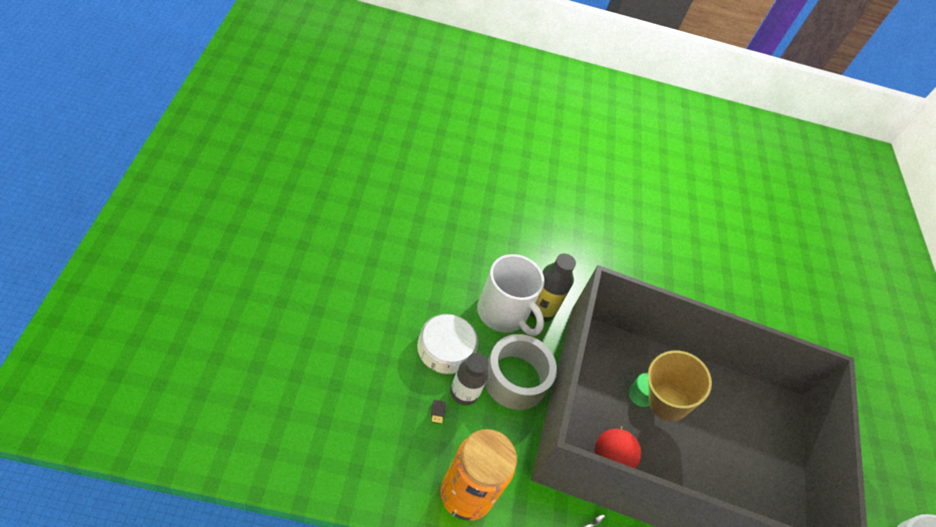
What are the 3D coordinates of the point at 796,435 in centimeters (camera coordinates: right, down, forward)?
(50.1, 26.3, 106.9)

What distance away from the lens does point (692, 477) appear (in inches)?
39.06

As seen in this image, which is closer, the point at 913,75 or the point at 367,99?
the point at 367,99

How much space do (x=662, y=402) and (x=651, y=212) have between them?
0.47m

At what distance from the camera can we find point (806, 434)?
42.04 inches

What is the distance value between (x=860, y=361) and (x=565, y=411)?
62.2cm

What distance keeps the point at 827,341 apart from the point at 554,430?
23.26 inches

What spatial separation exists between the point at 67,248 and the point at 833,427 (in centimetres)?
181.2

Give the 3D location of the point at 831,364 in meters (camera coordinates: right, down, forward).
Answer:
(0.541, 0.151, 1.043)

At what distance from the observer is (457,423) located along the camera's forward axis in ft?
3.19

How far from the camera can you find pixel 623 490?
88.7 cm

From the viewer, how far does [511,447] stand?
2.690 ft

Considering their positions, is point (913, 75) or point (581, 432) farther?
point (913, 75)

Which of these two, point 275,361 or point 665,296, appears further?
point 665,296

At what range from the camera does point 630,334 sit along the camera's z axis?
3.674 feet

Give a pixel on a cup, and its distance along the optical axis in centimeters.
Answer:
[677, 384], 101.5 centimeters

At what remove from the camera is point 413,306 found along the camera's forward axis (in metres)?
1.07

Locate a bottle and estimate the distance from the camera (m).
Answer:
[469,379], 0.938 m

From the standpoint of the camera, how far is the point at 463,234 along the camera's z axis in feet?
3.86
